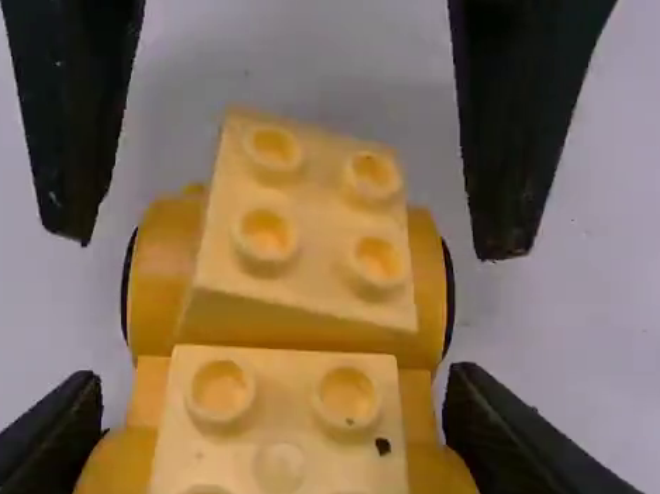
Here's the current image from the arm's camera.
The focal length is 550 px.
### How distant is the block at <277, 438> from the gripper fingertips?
Close to 2.5 cm.

